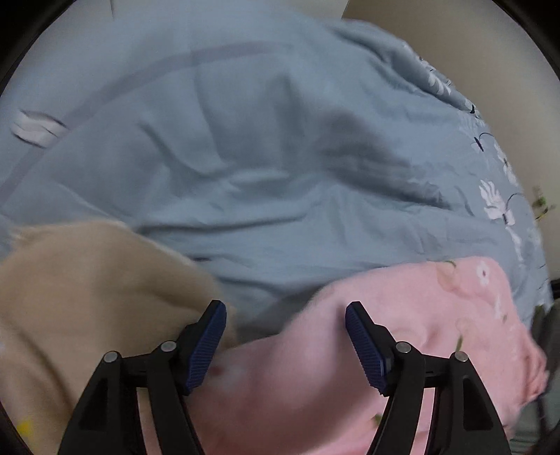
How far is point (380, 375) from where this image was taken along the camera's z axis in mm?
63

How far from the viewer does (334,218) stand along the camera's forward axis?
0.703 ft

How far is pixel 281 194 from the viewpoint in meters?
0.18

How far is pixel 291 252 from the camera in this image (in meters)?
0.20

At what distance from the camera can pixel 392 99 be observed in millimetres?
269

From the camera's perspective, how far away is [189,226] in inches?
6.17

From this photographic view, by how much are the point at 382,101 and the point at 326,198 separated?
0.18m

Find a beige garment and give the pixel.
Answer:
[88, 298]

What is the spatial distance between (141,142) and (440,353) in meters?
0.28

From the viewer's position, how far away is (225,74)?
0.10 metres

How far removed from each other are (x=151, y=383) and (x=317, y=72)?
0.672ft

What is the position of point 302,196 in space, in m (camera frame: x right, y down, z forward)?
(0.018, -0.046, 0.196)

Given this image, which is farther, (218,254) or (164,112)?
(218,254)

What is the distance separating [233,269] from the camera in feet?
0.60

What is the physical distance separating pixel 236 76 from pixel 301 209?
0.430 feet

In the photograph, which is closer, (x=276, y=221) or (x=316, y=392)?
(x=316, y=392)

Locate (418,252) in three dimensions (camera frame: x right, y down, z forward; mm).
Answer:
(165, 8, 223)

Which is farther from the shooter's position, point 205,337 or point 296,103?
point 296,103
